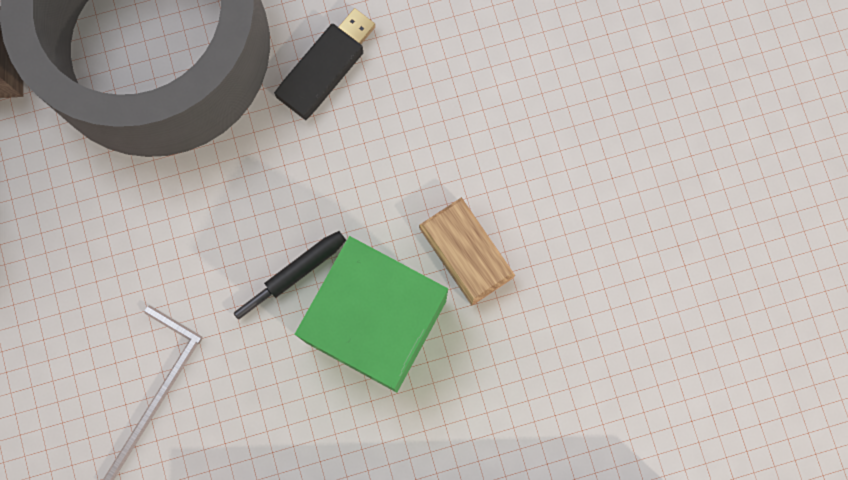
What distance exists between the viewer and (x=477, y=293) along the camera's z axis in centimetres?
45.3

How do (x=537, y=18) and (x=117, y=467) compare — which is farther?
(x=537, y=18)

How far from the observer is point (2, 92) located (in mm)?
474

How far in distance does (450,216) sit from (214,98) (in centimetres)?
10.9

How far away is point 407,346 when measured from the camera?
1.371 feet

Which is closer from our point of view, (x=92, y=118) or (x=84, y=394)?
(x=92, y=118)

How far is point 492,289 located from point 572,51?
115 millimetres

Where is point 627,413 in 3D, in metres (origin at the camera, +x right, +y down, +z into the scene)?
(0.086, 0.073, 0.457)

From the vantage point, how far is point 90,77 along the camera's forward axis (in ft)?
1.584

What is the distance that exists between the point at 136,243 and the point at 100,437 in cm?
8.3

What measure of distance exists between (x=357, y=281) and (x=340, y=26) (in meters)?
0.125

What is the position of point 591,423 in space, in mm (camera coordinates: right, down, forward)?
(70, 77, 456)

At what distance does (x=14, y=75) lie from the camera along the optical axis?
472 millimetres

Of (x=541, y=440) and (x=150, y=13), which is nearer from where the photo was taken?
(x=541, y=440)

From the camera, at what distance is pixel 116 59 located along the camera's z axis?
0.484 m

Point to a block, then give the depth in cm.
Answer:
(372, 314), 42.0 cm

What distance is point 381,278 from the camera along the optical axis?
1.386 feet

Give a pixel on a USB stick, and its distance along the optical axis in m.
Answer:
[325, 64], 0.474 m

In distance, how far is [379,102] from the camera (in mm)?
481
